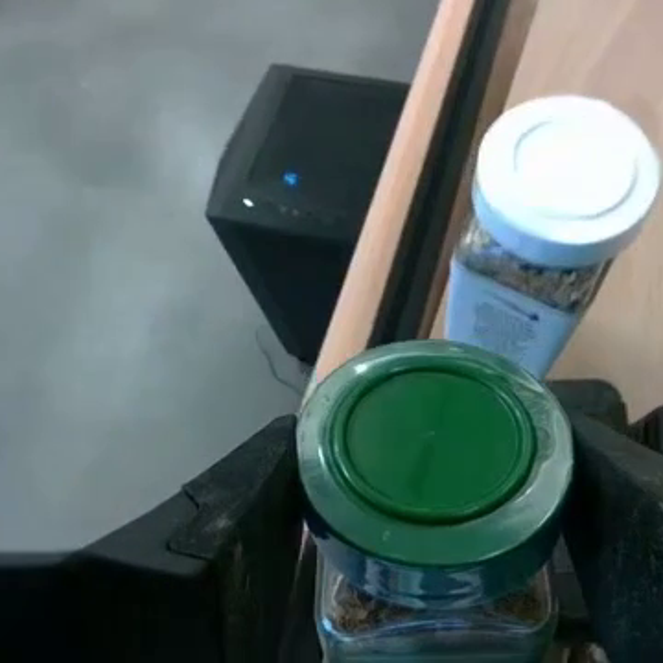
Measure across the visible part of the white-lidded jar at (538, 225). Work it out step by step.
Real size ≈ 3.6 cm
Endpoints: (473, 197), (612, 257)
Size in pixels = √((612 - 473)² + (257 - 197)²) = 151 px
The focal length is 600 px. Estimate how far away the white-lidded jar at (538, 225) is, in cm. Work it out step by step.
Depth = focal length · real size / size in pixels = 600 · 3.6 / 151 = 14.3 cm
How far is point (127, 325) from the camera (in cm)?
124.3
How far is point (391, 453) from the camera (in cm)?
8.5
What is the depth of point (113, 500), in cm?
110.6
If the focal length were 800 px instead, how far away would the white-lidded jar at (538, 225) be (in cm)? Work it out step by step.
Depth = focal length · real size / size in pixels = 800 · 3.6 / 151 = 19.1 cm
